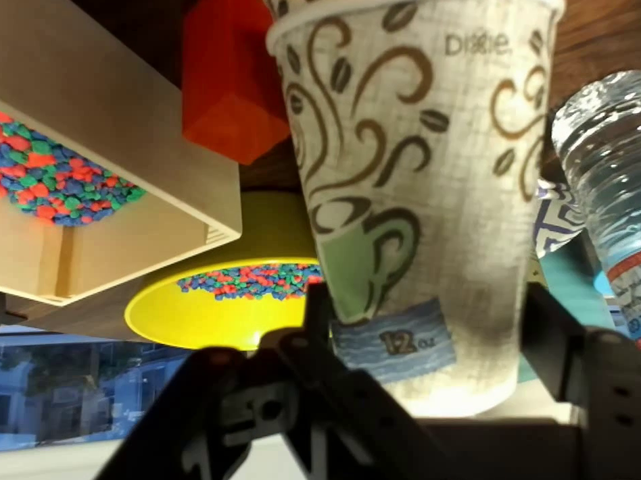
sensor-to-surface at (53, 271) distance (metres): 0.277
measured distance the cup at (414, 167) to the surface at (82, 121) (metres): 0.115
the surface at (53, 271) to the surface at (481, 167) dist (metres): 0.245
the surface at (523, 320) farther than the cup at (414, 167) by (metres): 0.030
